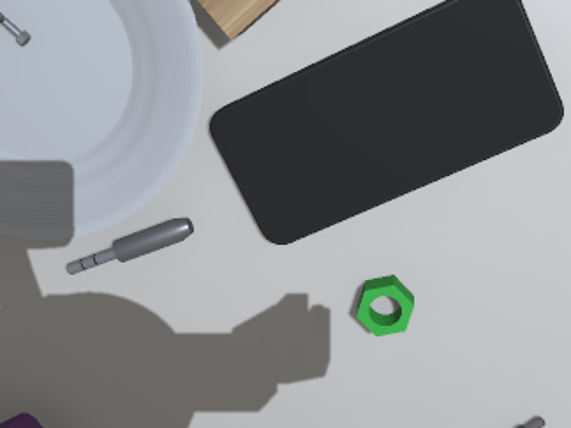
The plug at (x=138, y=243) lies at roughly 39.8cm from the camera.
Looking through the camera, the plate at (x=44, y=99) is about 38.8cm away.
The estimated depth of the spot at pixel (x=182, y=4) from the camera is 35.2cm.
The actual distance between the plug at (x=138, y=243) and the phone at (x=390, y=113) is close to 14.1cm.
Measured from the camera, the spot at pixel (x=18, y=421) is 43.6cm away.
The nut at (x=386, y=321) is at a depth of 39.9cm.
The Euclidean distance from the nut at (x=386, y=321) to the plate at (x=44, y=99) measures 20.2cm.
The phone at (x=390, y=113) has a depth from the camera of 36.6cm.
